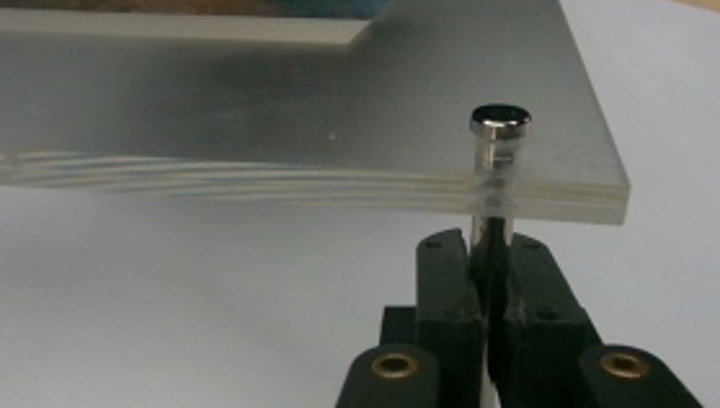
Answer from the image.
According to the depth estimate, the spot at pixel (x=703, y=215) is 18.3 cm from the camera.
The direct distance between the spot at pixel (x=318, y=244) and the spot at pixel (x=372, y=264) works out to 2.1 cm.
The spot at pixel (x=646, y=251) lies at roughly 17.6 cm from the camera.
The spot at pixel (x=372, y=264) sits 18.5 cm from the camera.
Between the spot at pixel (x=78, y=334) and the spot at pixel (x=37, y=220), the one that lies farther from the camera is the spot at pixel (x=37, y=220).
